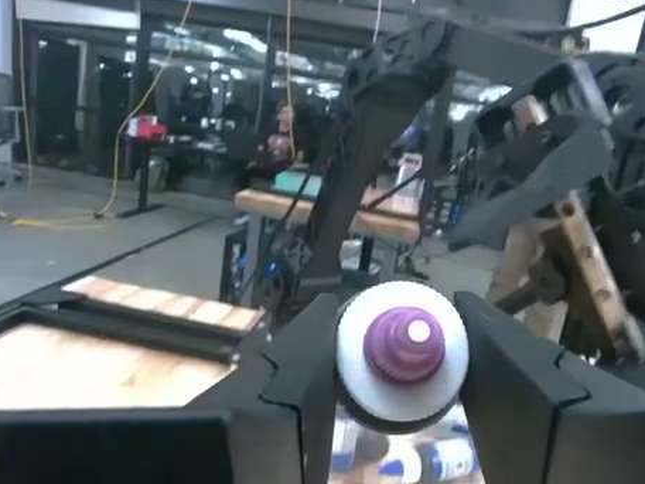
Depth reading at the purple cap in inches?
Approximately 3.3 in.
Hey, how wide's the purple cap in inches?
Around 0.6 in, I'd say.
